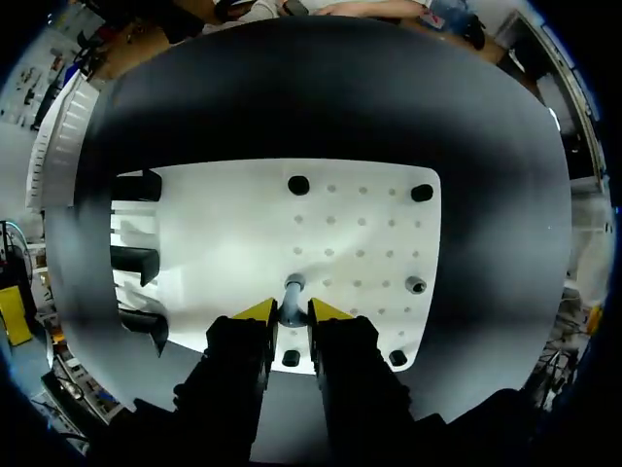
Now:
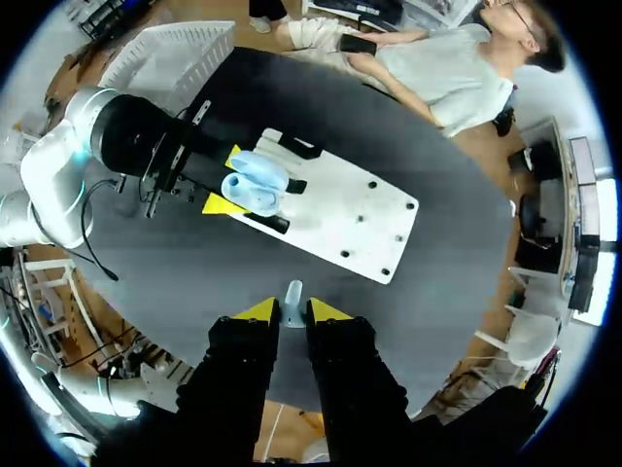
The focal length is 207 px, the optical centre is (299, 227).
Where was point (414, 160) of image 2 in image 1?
[384, 83]
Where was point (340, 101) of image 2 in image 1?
[201, 67]
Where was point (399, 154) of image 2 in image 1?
[345, 85]
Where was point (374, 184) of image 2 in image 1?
[298, 181]
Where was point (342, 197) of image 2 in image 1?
[238, 245]
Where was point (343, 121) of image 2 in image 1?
[209, 91]
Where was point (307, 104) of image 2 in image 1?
[156, 105]
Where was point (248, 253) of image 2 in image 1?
[167, 363]
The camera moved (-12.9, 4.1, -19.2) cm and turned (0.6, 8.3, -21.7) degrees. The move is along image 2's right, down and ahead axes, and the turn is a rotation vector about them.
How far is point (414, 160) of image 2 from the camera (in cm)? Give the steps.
Same point in image 1: (384, 83)
Lens distortion: too large to triangulate
Depth: about 33.3 cm
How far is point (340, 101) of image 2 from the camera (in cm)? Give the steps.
Same point in image 1: (201, 67)
Lens distortion: too large to triangulate
Depth: about 32.8 cm
